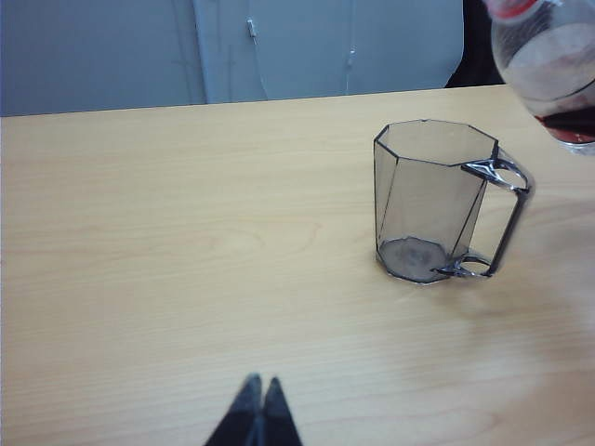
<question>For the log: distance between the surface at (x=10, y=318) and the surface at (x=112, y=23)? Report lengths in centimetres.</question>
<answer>It's about 164.5 cm.</answer>
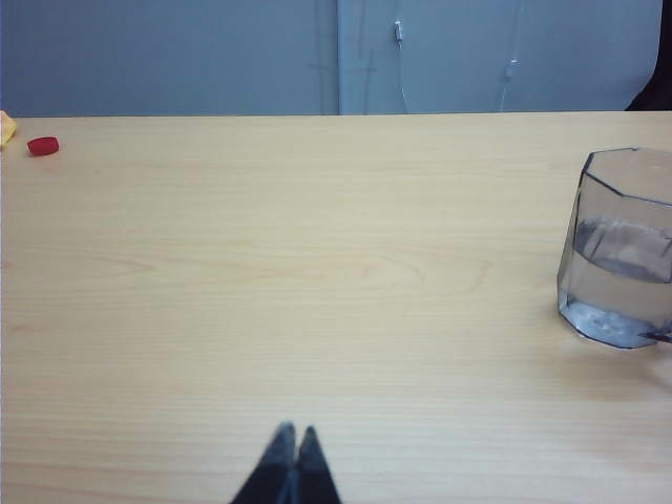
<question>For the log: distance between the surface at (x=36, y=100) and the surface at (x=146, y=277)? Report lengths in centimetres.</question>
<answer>It's about 190.6 cm.</answer>
